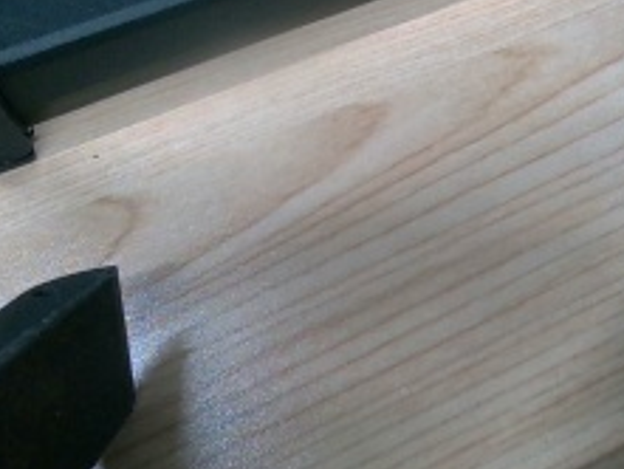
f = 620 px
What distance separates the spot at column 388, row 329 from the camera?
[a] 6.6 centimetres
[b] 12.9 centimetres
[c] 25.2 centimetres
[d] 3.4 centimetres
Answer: b
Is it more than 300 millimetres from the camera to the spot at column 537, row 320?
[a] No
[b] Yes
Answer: a
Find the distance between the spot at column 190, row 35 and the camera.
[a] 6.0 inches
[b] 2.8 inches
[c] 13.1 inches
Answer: a
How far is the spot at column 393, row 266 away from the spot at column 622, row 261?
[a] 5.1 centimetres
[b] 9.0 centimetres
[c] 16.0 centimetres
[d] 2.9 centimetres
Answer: a
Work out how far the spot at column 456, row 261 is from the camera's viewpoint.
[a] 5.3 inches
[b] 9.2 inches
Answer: a
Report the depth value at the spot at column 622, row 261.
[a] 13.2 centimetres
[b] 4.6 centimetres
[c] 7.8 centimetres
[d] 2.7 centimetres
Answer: a
